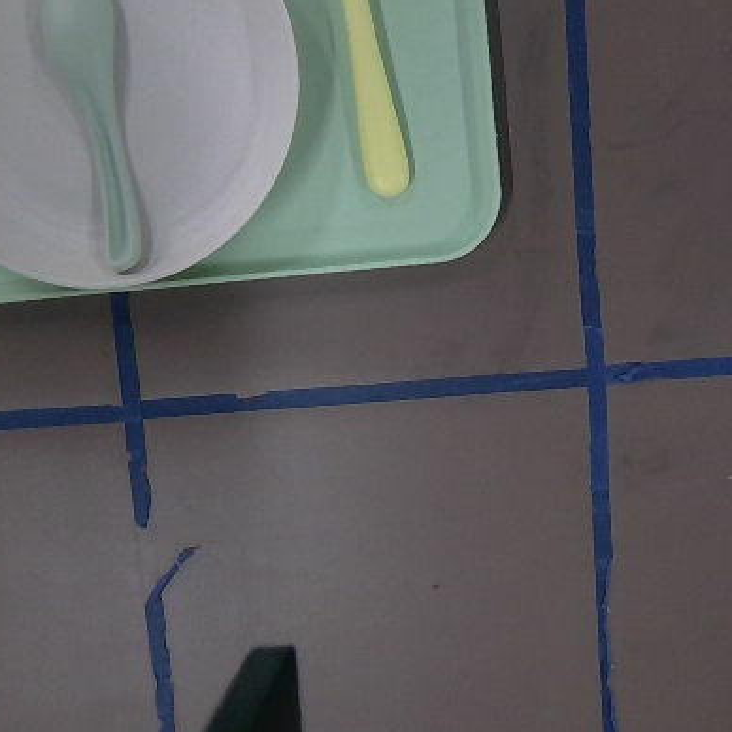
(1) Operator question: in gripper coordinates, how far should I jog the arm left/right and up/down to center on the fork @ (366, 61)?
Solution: left by 0.078 meters, up by 0.170 meters
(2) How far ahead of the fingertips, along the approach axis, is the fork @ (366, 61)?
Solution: around 0.294 meters
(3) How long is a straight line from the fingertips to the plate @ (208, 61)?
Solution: around 0.374 meters
